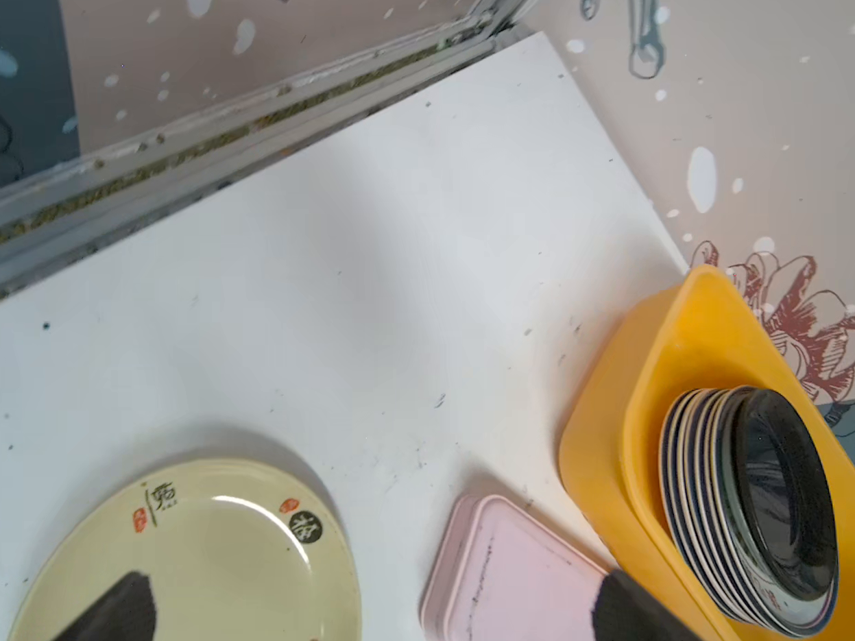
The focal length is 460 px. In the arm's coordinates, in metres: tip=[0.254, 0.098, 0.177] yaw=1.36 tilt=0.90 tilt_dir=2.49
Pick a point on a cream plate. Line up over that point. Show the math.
Cream plate: pixel (234, 540)
Spot straight below the gripper: (210, 537)
Error right in the picture: about 0.012 m
Error up in the picture: about -0.003 m
Picture right, in the arm's axes = (cos(yaw), sin(yaw)) = (cos(1.36), sin(1.36)) = (0.209, 0.978)
Picture up, in the arm's axes = (-sin(yaw), cos(yaw)) = (-0.978, 0.209)
Move = error right * picture right + error up * picture up = 0.012 * (0.209, 0.978) + (-0.003) * (-0.978, 0.209) = (0.005, 0.011) m
New position = tip + move = (0.254, 0.098) + (0.005, 0.011) = (0.259, 0.109) m
Length of the move = sqrt(0.005^2 + 0.011^2) = 0.012 m
Lined up before the move (within 0.02 m)? 0.012 < 0.02, so yes
